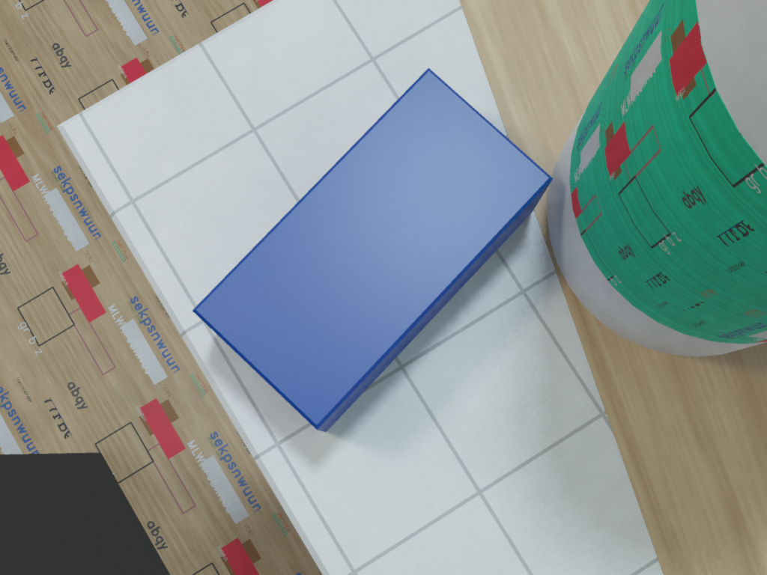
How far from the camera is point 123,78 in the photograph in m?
1.127

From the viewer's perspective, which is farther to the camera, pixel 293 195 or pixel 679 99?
pixel 293 195

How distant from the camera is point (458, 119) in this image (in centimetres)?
28.0

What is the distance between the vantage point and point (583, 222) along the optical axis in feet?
0.890

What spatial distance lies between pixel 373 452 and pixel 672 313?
10.0 centimetres

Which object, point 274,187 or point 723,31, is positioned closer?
point 723,31

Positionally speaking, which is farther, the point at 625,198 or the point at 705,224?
the point at 625,198

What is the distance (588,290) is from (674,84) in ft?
0.406

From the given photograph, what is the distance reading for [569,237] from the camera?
0.291 meters

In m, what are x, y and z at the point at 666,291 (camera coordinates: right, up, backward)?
(0.067, -0.001, -0.245)

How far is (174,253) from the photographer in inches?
12.53

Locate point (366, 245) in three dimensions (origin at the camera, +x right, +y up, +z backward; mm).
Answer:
(-4, 11, -274)

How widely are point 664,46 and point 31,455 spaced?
77.4 cm

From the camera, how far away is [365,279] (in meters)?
0.273

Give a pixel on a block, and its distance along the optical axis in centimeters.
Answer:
[374,250], 27.4 centimeters

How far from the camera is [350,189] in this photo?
27.7cm

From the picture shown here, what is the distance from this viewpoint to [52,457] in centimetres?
90.6

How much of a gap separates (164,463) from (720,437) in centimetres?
83.3
